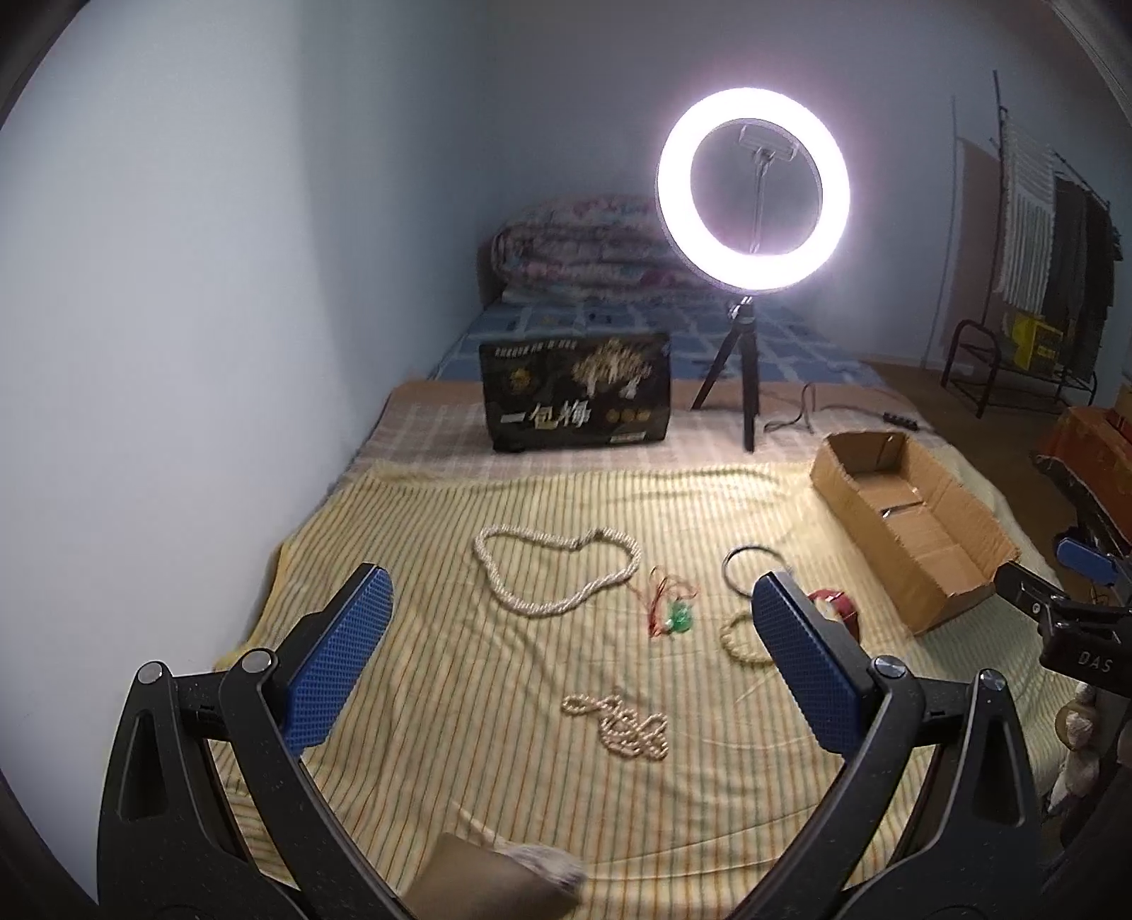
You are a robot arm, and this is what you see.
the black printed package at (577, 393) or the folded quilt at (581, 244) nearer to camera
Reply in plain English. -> That's the black printed package.
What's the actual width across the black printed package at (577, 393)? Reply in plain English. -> 0.146 metres wide.
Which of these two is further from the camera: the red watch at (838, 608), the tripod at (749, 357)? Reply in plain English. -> the tripod
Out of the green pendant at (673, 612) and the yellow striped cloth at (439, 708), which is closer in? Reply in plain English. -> the yellow striped cloth
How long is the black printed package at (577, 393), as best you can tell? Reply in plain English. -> It's 0.238 metres long.
